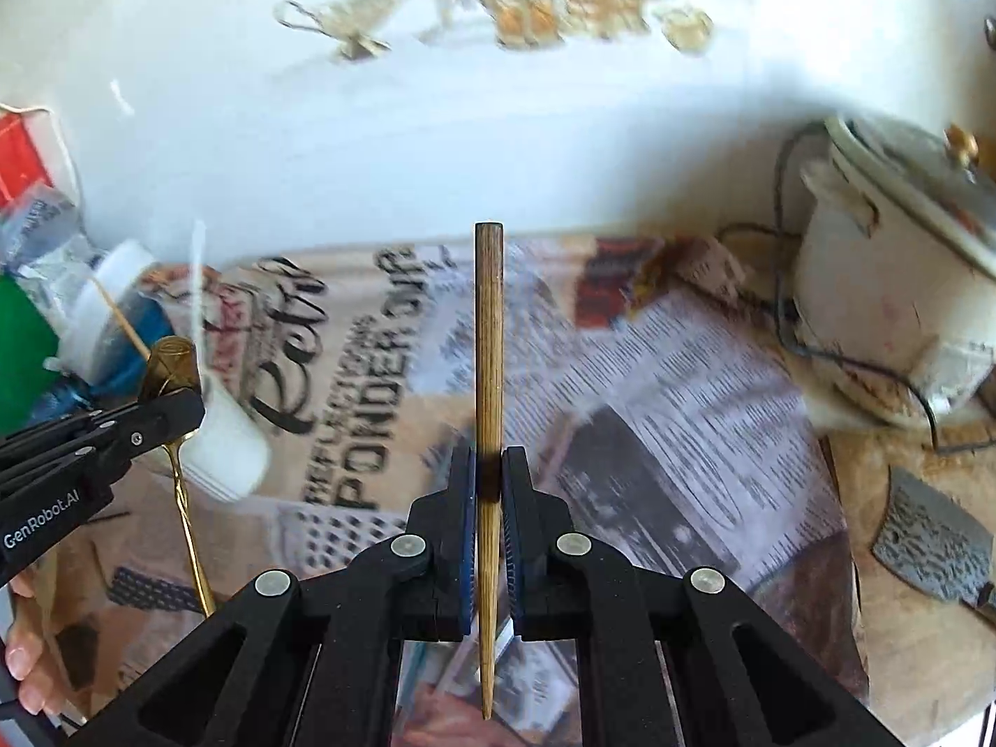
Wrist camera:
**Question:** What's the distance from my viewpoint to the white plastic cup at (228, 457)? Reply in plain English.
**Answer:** About 30.2 centimetres.

